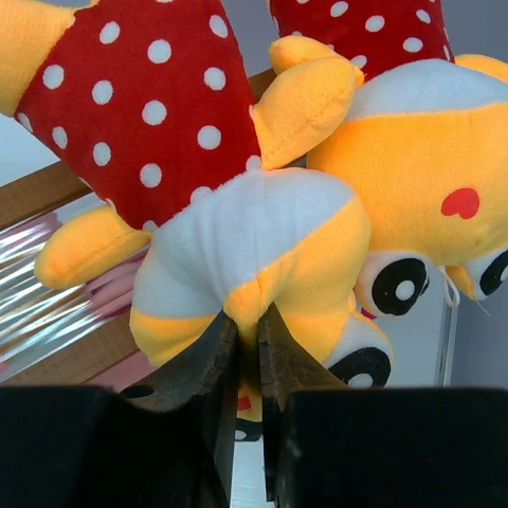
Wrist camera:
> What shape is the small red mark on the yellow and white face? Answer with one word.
Heart
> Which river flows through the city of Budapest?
The Danube
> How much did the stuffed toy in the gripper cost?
The photo can't tell me what it cost.
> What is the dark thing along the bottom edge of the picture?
It is the gripper, with its two jaws reaching up into the view.
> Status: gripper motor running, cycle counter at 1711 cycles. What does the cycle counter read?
1711 cycles
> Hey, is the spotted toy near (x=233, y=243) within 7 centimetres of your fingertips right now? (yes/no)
yes
